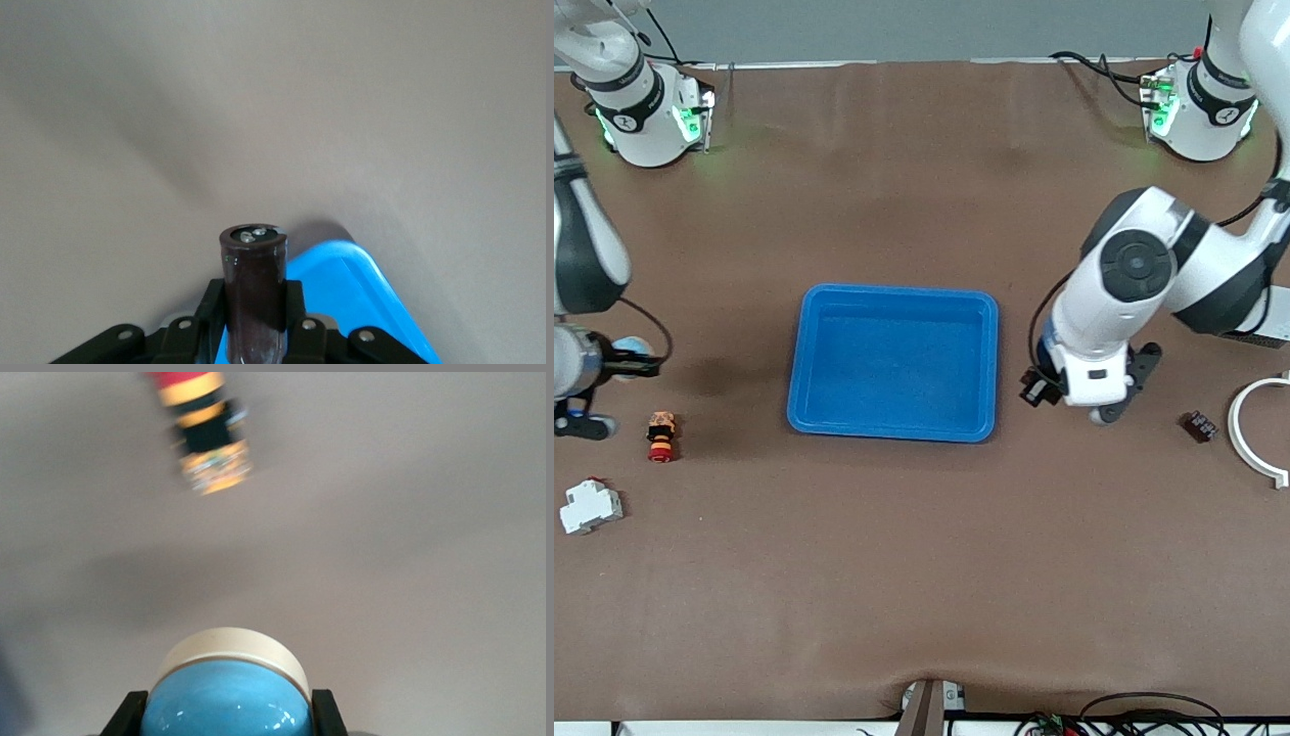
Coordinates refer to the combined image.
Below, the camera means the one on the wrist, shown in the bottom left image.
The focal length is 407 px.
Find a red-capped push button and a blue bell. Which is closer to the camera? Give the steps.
Red-capped push button: at (198, 414), depth ≈ 21.9 cm
Blue bell: at (227, 726), depth ≈ 12.1 cm
Compare the depths: 12.1 < 21.9
Answer: blue bell
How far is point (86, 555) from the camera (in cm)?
27.9
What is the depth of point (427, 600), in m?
0.33
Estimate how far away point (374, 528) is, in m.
0.29
